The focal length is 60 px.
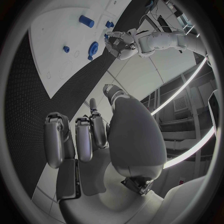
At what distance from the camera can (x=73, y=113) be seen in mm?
666

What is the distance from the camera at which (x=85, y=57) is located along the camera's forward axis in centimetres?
24.8

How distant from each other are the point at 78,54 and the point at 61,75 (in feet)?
0.299

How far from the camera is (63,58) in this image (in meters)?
0.134

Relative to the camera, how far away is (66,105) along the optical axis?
36.6cm

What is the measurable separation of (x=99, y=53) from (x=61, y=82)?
30.6 cm

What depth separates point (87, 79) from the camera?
0.487 metres

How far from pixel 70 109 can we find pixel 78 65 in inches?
14.70

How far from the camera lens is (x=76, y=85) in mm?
362

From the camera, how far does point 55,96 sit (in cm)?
20.2

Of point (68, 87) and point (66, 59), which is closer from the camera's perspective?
point (66, 59)

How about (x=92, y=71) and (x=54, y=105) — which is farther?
(x=92, y=71)

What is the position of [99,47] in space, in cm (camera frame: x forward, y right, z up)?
(28.9, -6.1, 30.0)

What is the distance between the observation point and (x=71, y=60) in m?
0.175

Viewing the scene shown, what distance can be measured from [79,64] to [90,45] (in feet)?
0.287

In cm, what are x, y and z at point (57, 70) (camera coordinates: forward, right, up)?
(14.3, -16.9, 10.5)

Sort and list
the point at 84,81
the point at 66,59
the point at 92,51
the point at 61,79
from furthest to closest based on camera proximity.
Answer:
1. the point at 84,81
2. the point at 92,51
3. the point at 61,79
4. the point at 66,59
